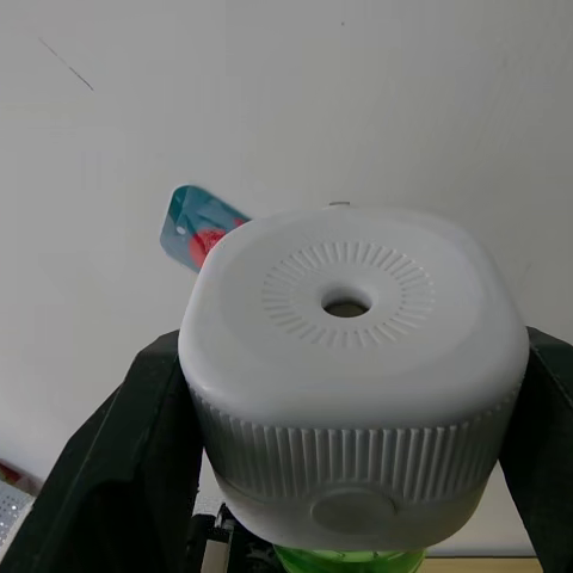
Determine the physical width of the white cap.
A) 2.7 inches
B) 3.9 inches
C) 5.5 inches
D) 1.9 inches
D

